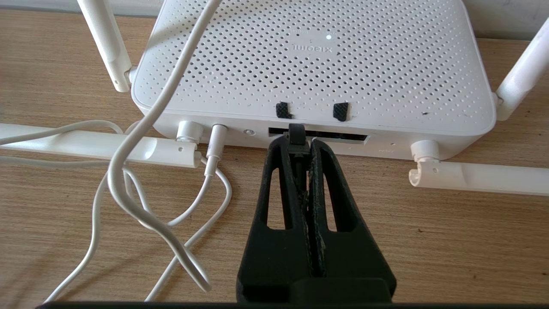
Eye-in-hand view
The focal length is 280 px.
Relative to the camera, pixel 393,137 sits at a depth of 164 millimetres.
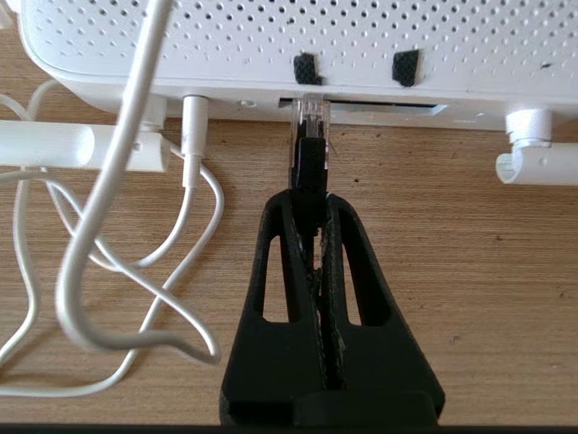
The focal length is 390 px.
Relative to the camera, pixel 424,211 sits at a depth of 170 millimetres.
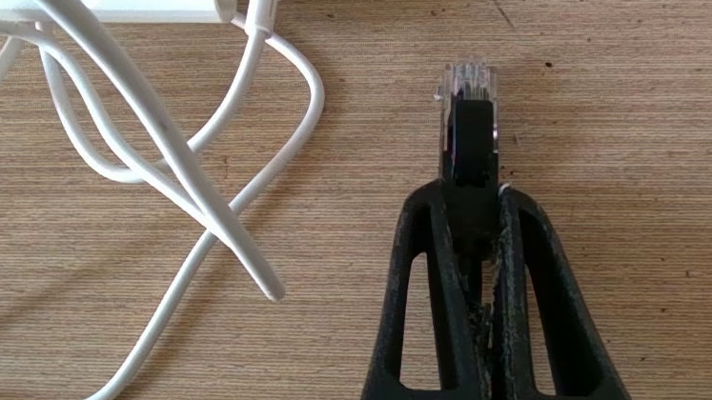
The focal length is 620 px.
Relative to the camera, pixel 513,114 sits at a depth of 149 millimetres.
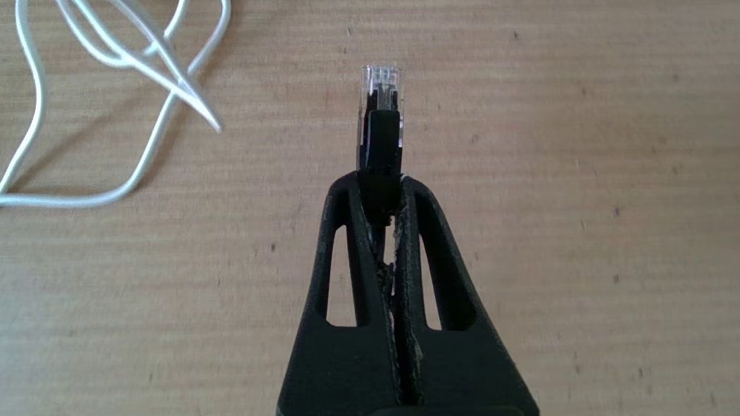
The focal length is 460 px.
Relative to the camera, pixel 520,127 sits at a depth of 196 millimetres.
